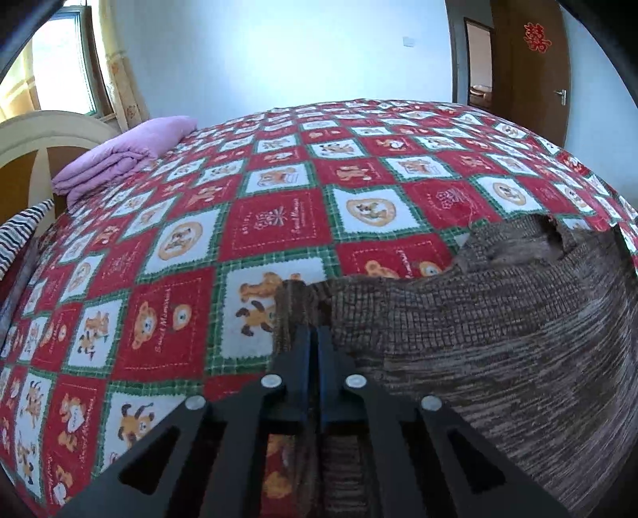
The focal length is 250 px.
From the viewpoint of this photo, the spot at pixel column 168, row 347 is 6 in away.
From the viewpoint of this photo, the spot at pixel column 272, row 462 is 4 in away.
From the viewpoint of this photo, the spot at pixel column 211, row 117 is 58 in away.
